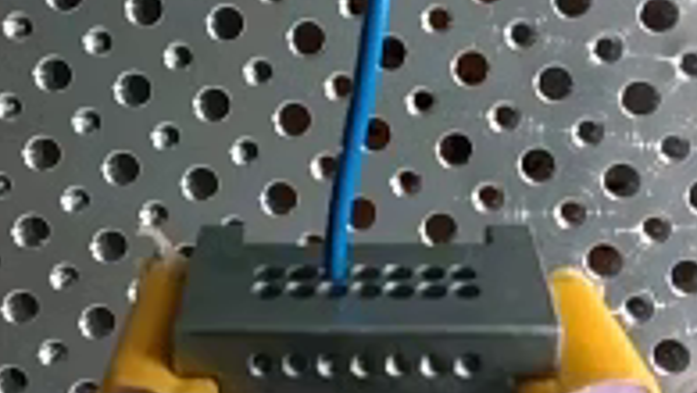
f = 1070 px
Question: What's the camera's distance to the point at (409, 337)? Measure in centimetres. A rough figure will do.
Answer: 12 centimetres.

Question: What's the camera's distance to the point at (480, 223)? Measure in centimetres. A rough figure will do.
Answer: 26 centimetres.

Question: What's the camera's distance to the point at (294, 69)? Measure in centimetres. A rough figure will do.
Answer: 26 centimetres.

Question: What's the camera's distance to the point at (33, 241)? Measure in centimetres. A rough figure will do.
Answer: 28 centimetres.

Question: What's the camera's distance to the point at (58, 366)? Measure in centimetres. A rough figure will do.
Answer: 28 centimetres.

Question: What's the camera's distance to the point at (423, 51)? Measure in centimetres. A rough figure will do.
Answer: 26 centimetres.

